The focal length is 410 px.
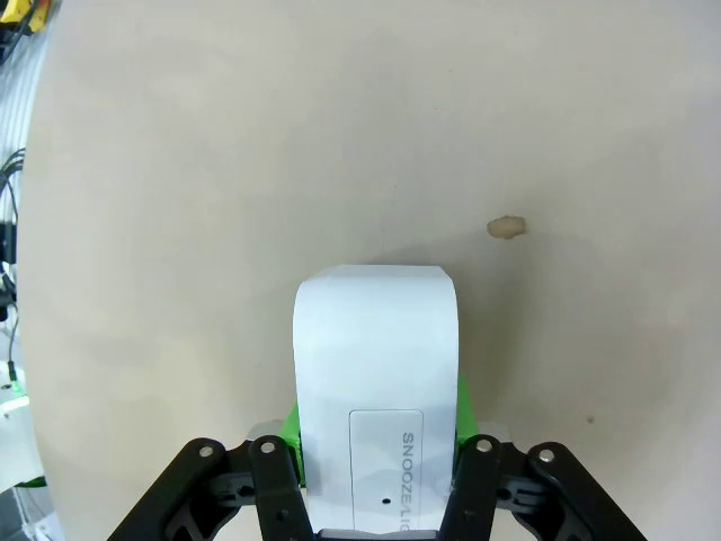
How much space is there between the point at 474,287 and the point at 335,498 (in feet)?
0.336

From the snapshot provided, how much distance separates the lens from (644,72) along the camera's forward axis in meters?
0.134

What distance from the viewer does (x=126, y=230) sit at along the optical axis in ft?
0.703

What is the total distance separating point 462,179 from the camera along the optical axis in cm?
16.4

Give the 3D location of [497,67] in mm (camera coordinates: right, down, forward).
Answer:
(59, -92, 153)

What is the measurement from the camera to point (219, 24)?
0.598 feet

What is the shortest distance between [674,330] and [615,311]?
34 mm

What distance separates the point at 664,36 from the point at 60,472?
0.546m

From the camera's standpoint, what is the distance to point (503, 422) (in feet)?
0.568

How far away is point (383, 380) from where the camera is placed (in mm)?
105

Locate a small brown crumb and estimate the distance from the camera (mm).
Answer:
(507,229), 162 mm

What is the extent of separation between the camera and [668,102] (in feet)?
0.437

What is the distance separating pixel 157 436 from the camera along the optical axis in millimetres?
232

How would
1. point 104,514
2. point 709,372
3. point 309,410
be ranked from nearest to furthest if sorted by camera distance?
point 309,410 < point 709,372 < point 104,514

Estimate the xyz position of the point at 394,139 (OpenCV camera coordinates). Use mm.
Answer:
(15, -61, 169)

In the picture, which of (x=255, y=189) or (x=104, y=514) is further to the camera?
(x=104, y=514)

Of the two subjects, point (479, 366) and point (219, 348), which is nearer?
point (479, 366)

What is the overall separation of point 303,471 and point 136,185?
0.186 m
